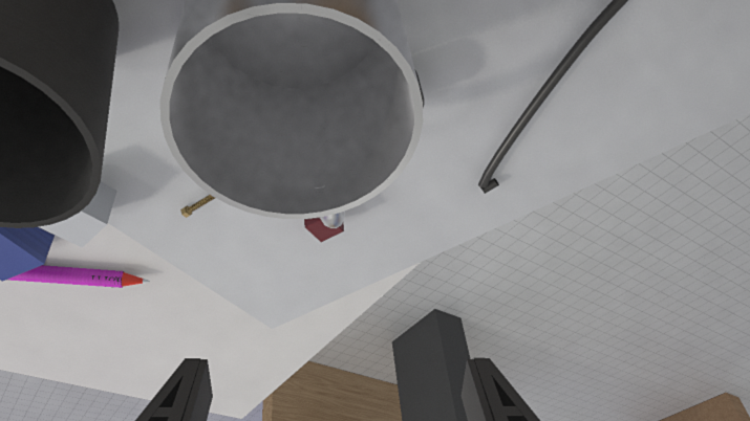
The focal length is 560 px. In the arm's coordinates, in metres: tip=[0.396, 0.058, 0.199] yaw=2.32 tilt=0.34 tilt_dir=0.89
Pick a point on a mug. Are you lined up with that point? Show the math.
Mug: pixel (292, 103)
Where the gripper would land: (316, 6)
Offset right in the picture ≈ -0.013 m
Offset up in the picture ≈ -0.043 m
Picture right, in the arm's axes = (cos(yaw), sin(yaw)) = (cos(2.32), sin(2.32)) = (-0.681, 0.732)
Picture up, in the arm's axes = (-sin(yaw), cos(yaw)) = (-0.732, -0.681)
Move = offset right × picture right + offset up × picture up = -0.013 × (-0.681, 0.732) + (-0.043) × (-0.732, -0.681) = (0.040, 0.020) m
Target = tip + move = (0.396, 0.058) + (0.040, 0.020) = (0.436, 0.078) m
Length of the move = √(0.040² + 0.020²) = 0.045 m
Lined up (within 0.02 m)? 0.045 ≥ 0.02, so no
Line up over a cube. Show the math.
Cube: pixel (86, 219)
Where the gripper would land: (316, 6)
Offset right in the picture ≈ -0.133 m
Offset up in the picture ≈ -0.110 m
Picture right, in the arm's axes = (cos(yaw), sin(yaw)) = (cos(2.32), sin(2.32)) = (-0.681, 0.732)
Picture up, in the arm's axes = (-sin(yaw), cos(yaw)) = (-0.732, -0.681)
Move = offset right × picture right + offset up × picture up = -0.133 × (-0.681, 0.732) + (-0.110) × (-0.732, -0.681) = (0.171, -0.022) m
Target = tip + move = (0.396, 0.058) + (0.171, -0.022) = (0.567, 0.036) m
Length of the move = √(0.171² + (-0.022)²) = 0.172 m
Lined up before the move (within 0.02 m)? 0.172 ≥ 0.02, so no
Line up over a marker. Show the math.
Marker: pixel (54, 274)
Where the gripper would land: (316, 6)
Offset right in the picture ≈ -0.182 m
Offset up in the picture ≈ -0.183 m
Picture right, in the arm's axes = (cos(yaw), sin(yaw)) = (cos(2.32), sin(2.32)) = (-0.681, 0.732)
Picture up, in the arm's axes = (-sin(yaw), cos(yaw)) = (-0.732, -0.681)
Move = offset right × picture right + offset up × picture up = -0.182 × (-0.681, 0.732) + (-0.183) × (-0.732, -0.681) = (0.258, -0.009) m
Target = tip + move = (0.396, 0.058) + (0.258, -0.009) = (0.654, 0.049) m
Length of the move = √(0.258² + (-0.009)²) = 0.258 m
Lined up before the move (within 0.02 m)? 0.258 ≥ 0.02, so no
